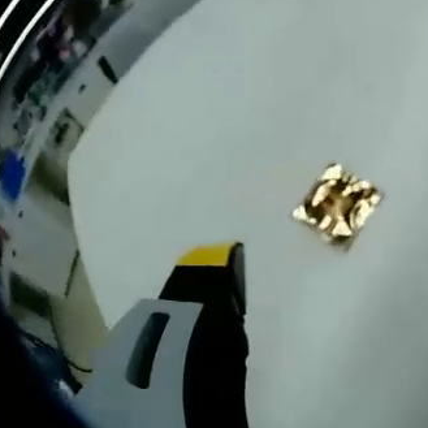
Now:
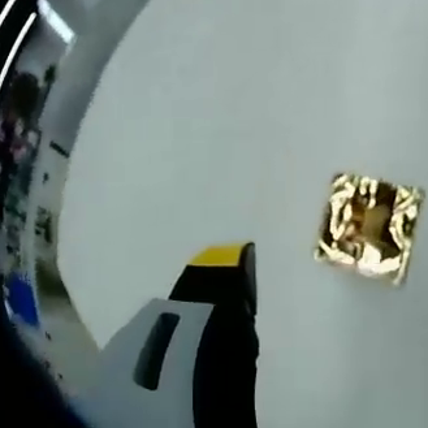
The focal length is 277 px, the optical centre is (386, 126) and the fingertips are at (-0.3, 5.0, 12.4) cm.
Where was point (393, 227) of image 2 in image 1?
[354, 211]
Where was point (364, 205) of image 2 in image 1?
[340, 190]
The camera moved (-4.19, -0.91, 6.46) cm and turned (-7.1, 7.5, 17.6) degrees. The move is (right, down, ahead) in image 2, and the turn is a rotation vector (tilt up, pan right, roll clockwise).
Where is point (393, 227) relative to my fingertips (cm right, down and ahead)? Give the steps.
Same point in image 1: (354, 211)
Lens distortion: small
With the camera's turn undone = (354, 211) rotated by (7.1, -7.5, -17.6) degrees = (341, 187)
Shift in x = 341 - 393 = -52 px
Pixels from centre = 341 - 386 = -45 px
Depth = (focal length * move right - pixels from centre * move ahead) / shift = (277 * (-4.19) - (-45) * 6.46) / (-52) = (-1160.63 - (-290.7)) / (-52) = -869.93 / (-52) = 16.7 cm
Right of the camera ≈ 0.4 cm
Down from the camera ≈ 6.3 cm
From the fingertips = (right, down, depth) - fingertips = (0.4, 6.3, 16.7) - (-0.3, 5.0, 12.4) = (0.7, 1.3, 4.3) cm
Between the fingers? no
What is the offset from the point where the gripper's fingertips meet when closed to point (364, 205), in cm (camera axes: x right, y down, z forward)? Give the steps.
Same point in image 1: (340, 190)
Lens distortion: small
With the camera's turn undone = (340, 190) rotated by (7.1, -7.5, -17.6) degrees = (320, 173)
Shift in x = 320 - 364 = -44 px
Pixels from centre = 320 - 386 = -66 px
Depth = (focal length * move right - pixels from centre * move ahead) / shift = (277 * (-4.19) - (-66) * 6.46) / (-44) = (-1160.63 - (-426.36)) / (-44) = -734.27 / (-44) = 16.7 cm
Right of the camera ≈ -1.4 cm
Down from the camera ≈ 4.9 cm
From the fingertips = (right, down, depth) - fingertips = (-1.4, 4.9, 16.7) - (-0.3, 5.0, 12.4) = (-1.1, -0.1, 4.3) cm
Between the fingers? no
